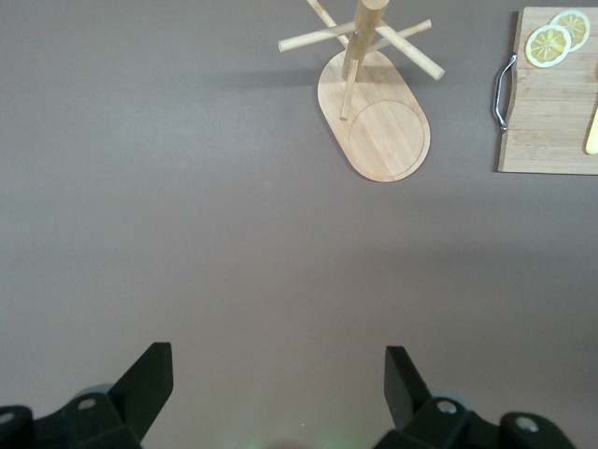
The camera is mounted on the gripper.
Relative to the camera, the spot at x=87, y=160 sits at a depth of 62 cm.
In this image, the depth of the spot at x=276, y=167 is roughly 60 cm.
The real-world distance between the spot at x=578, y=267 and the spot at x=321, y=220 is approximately 44 cm.
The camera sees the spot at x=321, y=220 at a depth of 62 cm.
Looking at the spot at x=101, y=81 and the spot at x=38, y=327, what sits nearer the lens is the spot at x=101, y=81.
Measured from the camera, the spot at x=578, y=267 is 61 cm away.
